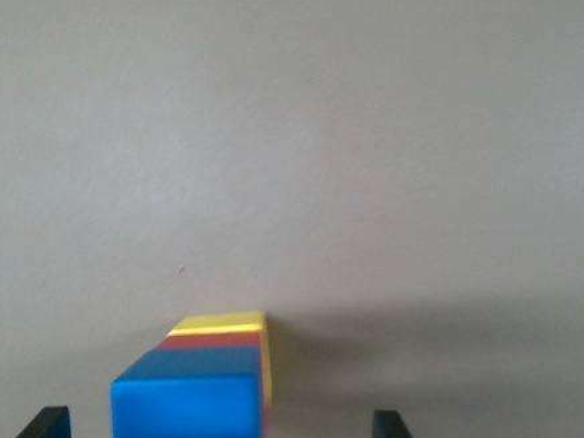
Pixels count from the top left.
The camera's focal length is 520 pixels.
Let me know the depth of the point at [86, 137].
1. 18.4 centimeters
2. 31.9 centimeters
2
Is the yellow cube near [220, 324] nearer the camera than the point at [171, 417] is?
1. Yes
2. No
2
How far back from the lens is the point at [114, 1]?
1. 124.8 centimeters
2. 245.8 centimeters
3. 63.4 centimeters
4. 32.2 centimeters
4
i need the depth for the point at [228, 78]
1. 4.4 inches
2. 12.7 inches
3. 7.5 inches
2
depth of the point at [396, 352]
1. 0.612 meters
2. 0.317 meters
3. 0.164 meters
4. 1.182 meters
2
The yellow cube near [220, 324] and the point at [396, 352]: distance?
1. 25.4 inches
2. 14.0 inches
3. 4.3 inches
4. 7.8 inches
3
